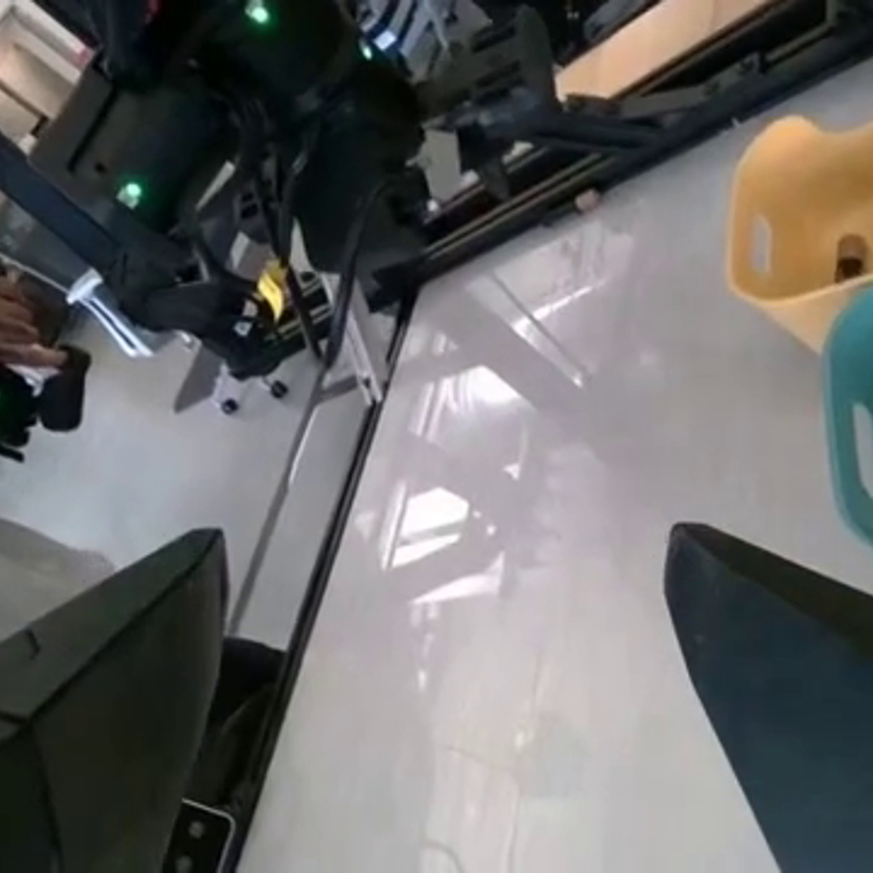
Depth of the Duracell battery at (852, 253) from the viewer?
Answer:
about 31.9 centimetres
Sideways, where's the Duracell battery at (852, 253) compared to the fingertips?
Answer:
right 18.7 centimetres
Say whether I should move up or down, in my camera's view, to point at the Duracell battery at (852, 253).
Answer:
up
